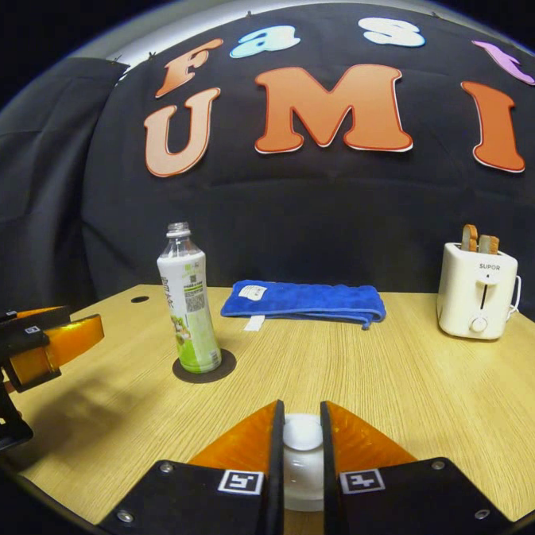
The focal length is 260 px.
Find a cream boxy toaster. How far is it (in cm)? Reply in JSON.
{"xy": [478, 273], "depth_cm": 34.9}
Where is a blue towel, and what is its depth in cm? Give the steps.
Pixel: (287, 300)
Edges: (230, 294), (384, 309)
Span in pixels = √((384 - 230)² + (309 - 294)²) = 155 px
Physical span ≈ 36.6 cm
Distance = focal length × physical span / span in pixels = 260 × 36.6 / 155 = 61.4 cm
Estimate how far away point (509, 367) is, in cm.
27.4
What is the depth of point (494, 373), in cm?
27.3
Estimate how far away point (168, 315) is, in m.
0.543
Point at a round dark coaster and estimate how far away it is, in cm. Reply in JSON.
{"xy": [195, 378], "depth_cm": 31.4}
